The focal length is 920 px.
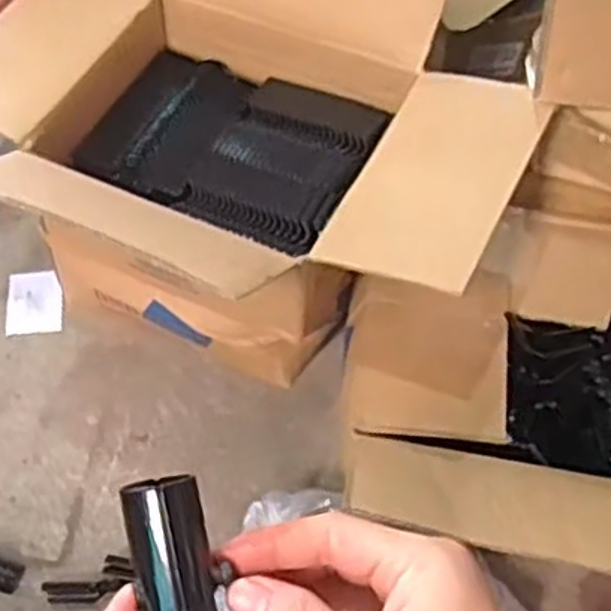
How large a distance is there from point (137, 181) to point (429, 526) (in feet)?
1.529

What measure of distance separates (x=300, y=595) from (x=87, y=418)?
2.307 ft

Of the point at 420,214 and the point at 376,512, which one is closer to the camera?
the point at 376,512

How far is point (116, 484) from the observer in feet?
3.059

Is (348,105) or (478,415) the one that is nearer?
(478,415)

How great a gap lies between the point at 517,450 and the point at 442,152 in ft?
0.909

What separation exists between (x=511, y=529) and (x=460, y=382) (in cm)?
16.8

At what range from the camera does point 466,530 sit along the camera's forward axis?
2.332 feet

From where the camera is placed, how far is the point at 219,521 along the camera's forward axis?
35.72 inches

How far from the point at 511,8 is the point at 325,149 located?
1.424ft

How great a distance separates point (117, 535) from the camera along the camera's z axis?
899mm

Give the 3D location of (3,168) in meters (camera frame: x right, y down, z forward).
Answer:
(-0.260, -0.117, 0.789)

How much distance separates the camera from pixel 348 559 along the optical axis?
0.339 meters

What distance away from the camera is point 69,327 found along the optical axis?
107.2cm

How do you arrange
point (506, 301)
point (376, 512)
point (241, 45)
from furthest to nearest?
point (241, 45) > point (506, 301) > point (376, 512)

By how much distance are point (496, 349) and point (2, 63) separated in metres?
0.570

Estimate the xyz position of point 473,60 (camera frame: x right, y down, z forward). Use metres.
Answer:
(0.224, -0.327, 1.330)

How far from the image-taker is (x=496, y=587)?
823mm

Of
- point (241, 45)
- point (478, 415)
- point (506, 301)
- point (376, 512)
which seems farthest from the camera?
point (241, 45)

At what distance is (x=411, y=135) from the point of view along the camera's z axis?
0.887 meters

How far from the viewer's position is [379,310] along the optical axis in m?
0.896

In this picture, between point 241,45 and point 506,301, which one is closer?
point 506,301

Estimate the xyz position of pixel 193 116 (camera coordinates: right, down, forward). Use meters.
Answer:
(-0.122, -0.202, 1.014)
